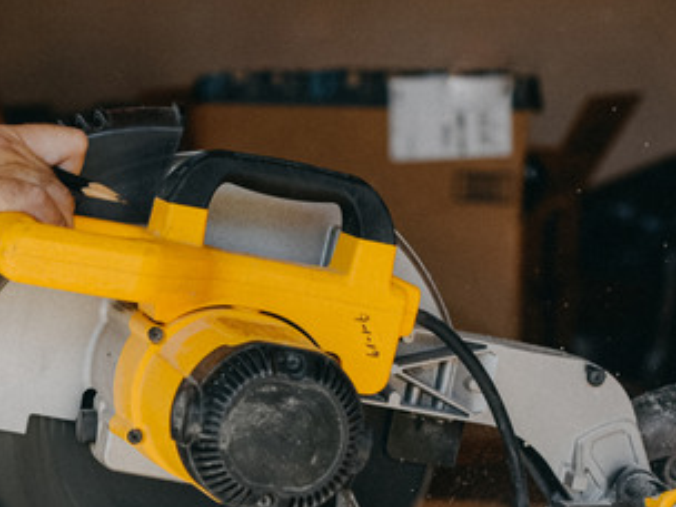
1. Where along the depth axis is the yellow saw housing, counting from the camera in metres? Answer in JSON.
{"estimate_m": 1.01}
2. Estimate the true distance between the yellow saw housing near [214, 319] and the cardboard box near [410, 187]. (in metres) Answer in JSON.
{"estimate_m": 1.30}
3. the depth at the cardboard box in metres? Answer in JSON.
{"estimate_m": 2.26}
